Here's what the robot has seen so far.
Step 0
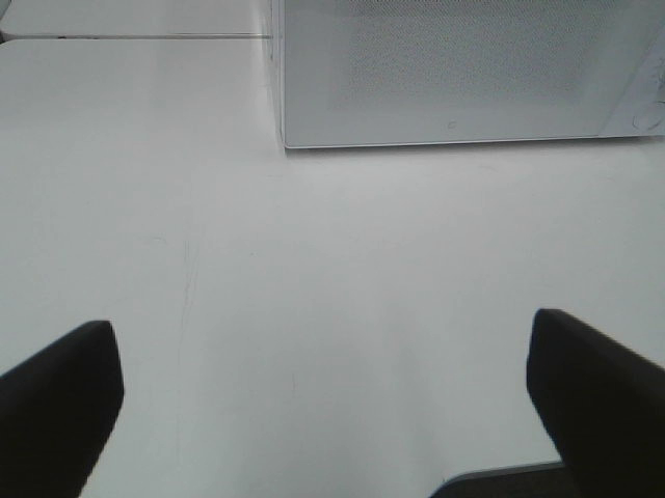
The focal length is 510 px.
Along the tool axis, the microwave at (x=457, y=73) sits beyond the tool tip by 39.2 centimeters.
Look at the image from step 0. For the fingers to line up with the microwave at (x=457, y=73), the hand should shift 12.3 centimeters to the right.
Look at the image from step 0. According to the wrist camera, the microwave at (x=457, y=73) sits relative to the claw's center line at 3.6 centimeters up.
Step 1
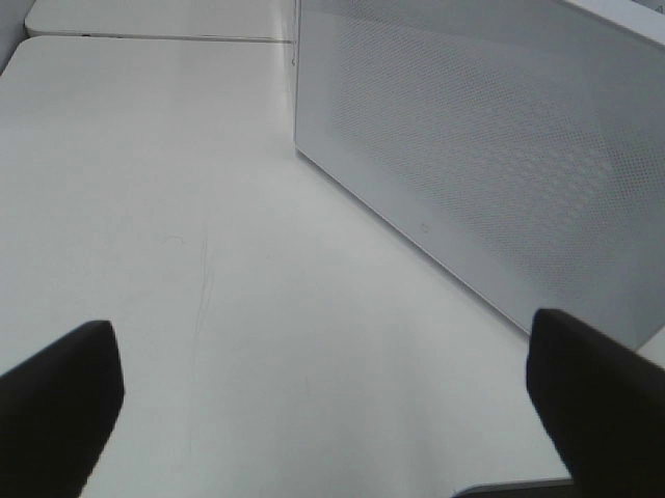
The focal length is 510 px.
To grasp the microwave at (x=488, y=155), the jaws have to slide right.
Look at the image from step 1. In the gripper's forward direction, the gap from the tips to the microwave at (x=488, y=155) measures 23.9 centimeters.
